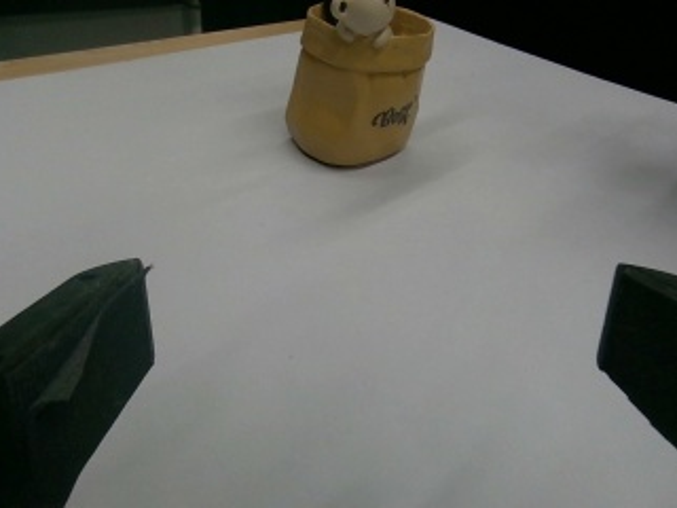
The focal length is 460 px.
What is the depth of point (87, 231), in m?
0.216
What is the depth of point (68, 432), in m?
0.062
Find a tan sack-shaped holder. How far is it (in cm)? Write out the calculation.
Pixel: (358, 89)
Edges: (341, 166), (367, 38)
Apparent size = sqrt((367 - 341)^2 + (166 - 38)^2) = 131 px
Physical size: about 7.3 cm
Distance = focal length * physical size / apparent size = 460 * 7.3 / 131 = 25.6 cm
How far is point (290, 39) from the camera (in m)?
0.467
